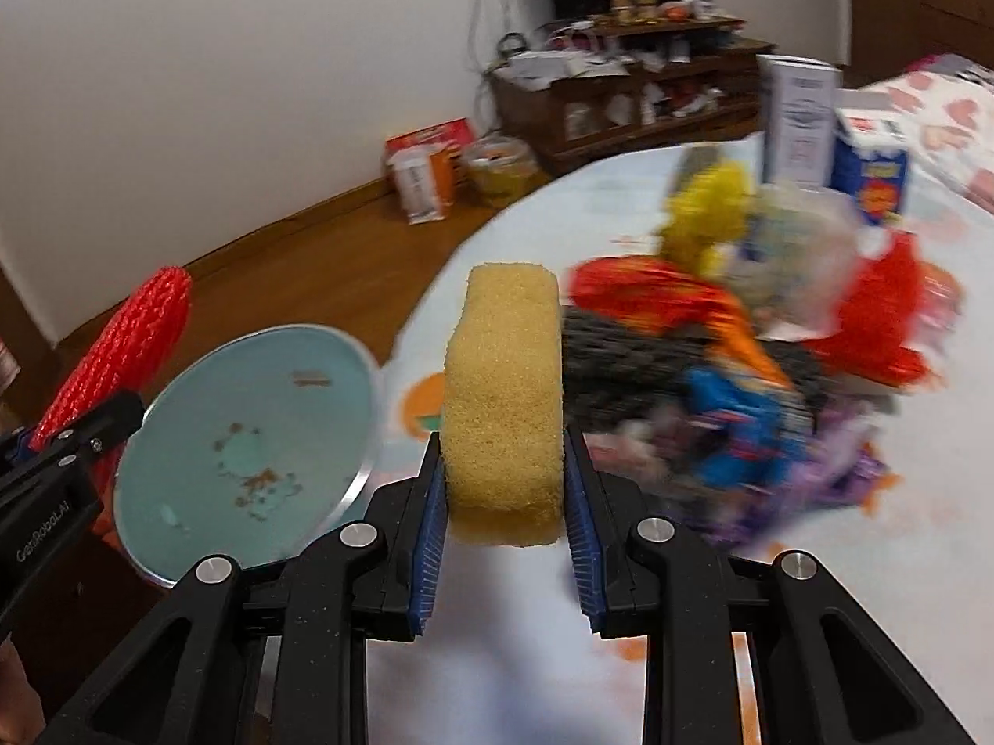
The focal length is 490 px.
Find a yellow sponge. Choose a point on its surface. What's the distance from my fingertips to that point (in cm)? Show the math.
Where the fingertips would meet: at (502, 456), depth ≈ 12.9 cm
Yellow sponge: at (503, 354), depth ≈ 11.9 cm
Forward = object depth − fingertip depth = 11.9 − 12.9 = -1.0 cm
Right of the fingertips ≈ 0.0 cm
Down from the fingertips ≈ -2.9 cm
Distance = √(forward² + right² + down²) = √((-1.0)² + 0.0² + (-2.9)²) = 3.1 cm
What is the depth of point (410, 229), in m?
1.73
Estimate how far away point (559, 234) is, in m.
0.36
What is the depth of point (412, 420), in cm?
24.2
